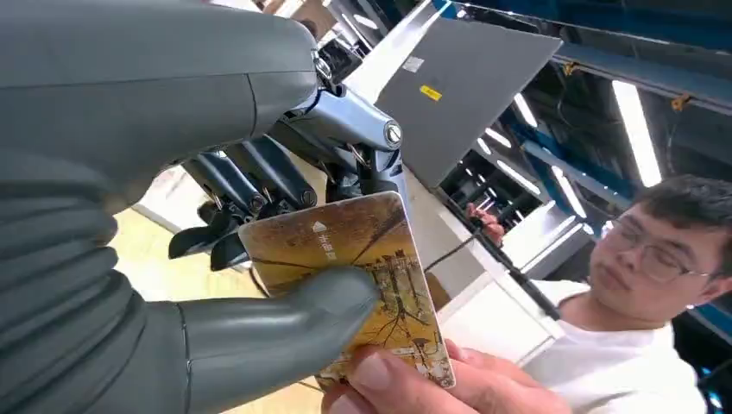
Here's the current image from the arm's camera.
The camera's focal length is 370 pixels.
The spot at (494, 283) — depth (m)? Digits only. 0.422
